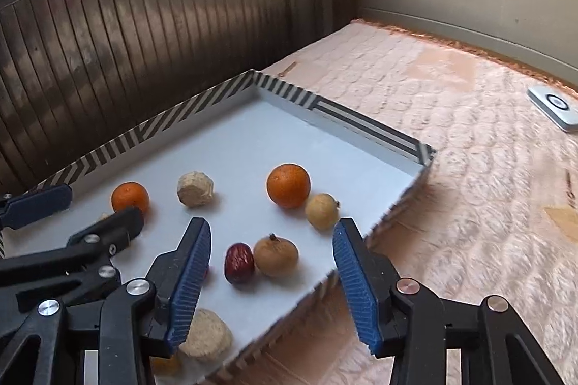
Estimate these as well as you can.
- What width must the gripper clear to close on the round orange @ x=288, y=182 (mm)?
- 32 millimeters
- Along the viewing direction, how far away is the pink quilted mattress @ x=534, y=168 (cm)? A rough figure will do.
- 23 centimeters
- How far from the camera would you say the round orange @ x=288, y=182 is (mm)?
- 221 millimeters
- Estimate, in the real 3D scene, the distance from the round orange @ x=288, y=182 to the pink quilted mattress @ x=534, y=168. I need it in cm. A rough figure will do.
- 26 centimeters
